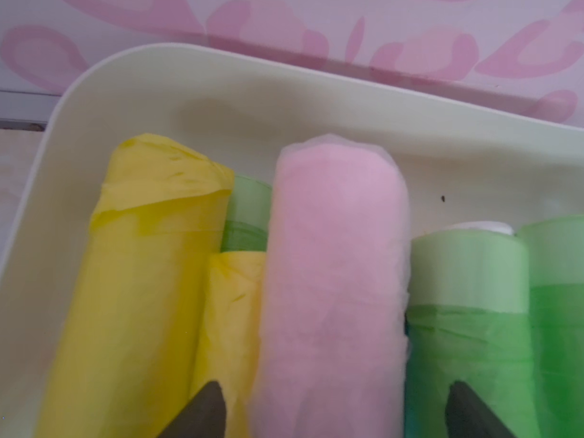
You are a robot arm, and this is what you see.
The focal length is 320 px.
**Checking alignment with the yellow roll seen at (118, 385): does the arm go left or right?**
left

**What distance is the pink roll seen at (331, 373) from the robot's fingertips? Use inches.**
0.5

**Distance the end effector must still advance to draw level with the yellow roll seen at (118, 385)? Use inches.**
0.3

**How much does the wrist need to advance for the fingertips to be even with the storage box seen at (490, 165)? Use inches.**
6.2

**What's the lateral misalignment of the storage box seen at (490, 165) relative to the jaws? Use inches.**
right by 4.4

